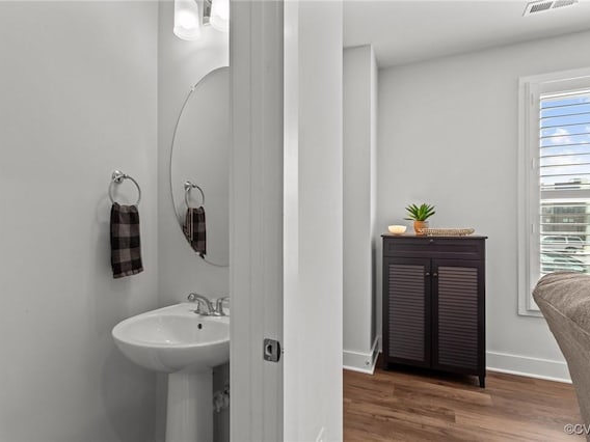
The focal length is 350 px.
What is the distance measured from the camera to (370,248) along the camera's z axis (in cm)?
283

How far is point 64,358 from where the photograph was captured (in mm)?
1352

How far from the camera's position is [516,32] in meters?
2.60

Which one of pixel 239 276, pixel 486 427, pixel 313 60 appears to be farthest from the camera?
pixel 486 427

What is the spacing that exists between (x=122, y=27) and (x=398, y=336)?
2620 millimetres

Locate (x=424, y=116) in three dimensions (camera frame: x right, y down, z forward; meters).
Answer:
(1.13, -0.91, 3.07)

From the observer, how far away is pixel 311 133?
104 cm

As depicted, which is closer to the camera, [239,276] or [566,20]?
[239,276]

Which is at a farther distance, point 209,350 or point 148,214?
point 148,214

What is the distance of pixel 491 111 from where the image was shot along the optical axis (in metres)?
2.85

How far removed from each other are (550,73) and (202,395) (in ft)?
10.5

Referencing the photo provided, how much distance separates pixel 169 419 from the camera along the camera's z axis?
140 centimetres

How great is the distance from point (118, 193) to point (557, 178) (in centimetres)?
294

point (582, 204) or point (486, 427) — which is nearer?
point (486, 427)

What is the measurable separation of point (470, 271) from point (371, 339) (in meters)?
0.93

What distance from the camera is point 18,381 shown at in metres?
1.21

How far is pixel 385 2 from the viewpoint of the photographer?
7.34 feet

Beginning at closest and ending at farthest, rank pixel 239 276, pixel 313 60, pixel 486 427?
pixel 239 276, pixel 313 60, pixel 486 427

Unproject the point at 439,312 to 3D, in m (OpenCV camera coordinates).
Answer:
(1.07, 0.68, 2.60)

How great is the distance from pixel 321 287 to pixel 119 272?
88 centimetres

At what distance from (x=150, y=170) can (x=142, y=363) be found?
89 centimetres

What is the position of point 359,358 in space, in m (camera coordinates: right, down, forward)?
(0.51, 1.09, 2.80)

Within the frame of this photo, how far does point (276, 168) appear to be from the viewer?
74cm
